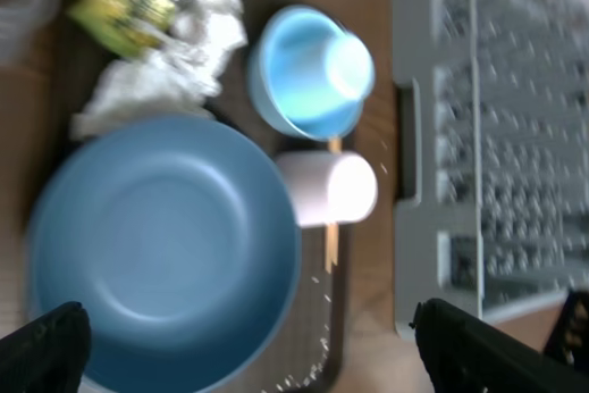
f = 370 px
### Suppose the blue plate @ x=165, y=233 gets nudged to the left in the picture; would it end up more centred?
no

### If you guide a person facing the camera toward the blue plate @ x=165, y=233 by clock directions, with 12 straight ahead, is it closer to 3 o'clock or 9 o'clock?
3 o'clock

